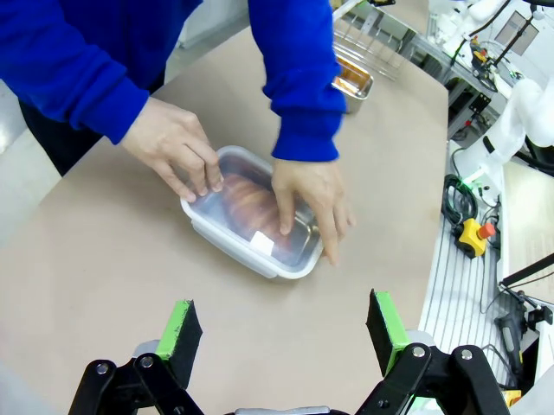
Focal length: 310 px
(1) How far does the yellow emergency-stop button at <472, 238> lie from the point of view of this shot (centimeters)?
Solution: 71
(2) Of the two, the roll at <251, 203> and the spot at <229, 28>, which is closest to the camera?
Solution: roll at <251, 203>
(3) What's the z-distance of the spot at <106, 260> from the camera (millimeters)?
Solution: 364
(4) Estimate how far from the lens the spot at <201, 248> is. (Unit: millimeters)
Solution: 413
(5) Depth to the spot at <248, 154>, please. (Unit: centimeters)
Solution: 44
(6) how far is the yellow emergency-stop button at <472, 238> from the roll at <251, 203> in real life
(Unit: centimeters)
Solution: 63
